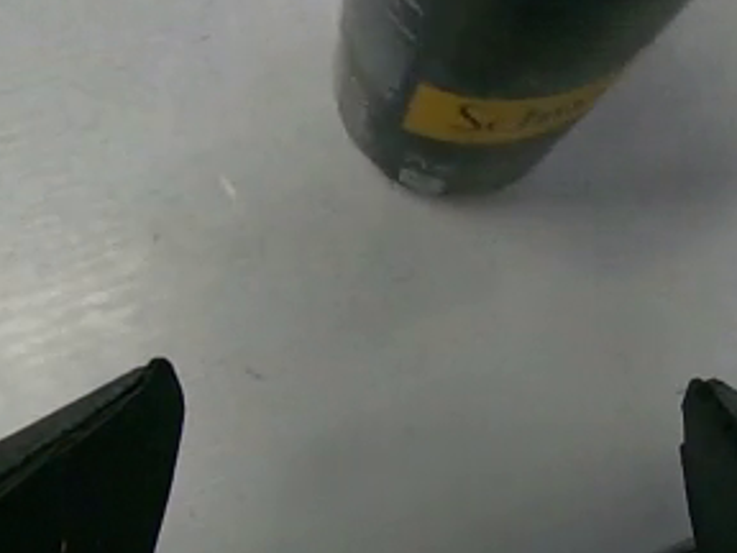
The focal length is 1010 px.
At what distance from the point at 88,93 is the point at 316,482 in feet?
0.353

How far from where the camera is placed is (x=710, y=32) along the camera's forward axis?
0.260 meters

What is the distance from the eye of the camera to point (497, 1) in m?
0.136

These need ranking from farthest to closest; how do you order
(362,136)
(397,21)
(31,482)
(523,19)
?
(362,136)
(397,21)
(523,19)
(31,482)

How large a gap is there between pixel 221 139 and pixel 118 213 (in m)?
0.030

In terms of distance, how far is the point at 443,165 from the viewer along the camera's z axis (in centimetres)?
21.7

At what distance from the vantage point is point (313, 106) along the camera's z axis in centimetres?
25.0

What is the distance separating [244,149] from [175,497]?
8.4 centimetres

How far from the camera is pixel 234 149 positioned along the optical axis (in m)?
0.248

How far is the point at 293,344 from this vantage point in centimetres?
24.2

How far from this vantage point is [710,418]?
13.1cm

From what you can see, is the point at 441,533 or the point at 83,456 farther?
the point at 441,533

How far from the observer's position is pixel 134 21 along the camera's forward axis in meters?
0.251

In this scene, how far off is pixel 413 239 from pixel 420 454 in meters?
0.052

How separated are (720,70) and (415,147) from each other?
9.9 centimetres

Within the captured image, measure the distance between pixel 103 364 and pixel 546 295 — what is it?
107mm

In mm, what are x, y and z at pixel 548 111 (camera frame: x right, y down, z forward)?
(33, -30, 178)

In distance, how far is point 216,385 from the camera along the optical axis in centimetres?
24.0

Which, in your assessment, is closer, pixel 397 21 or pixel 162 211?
pixel 397 21

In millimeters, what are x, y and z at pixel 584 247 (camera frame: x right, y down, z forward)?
(55, -7, 249)

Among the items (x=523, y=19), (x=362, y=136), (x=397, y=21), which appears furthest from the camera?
(x=362, y=136)

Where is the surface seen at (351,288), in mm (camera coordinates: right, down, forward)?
(-4, 3, 245)

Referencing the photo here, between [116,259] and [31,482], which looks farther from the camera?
[116,259]
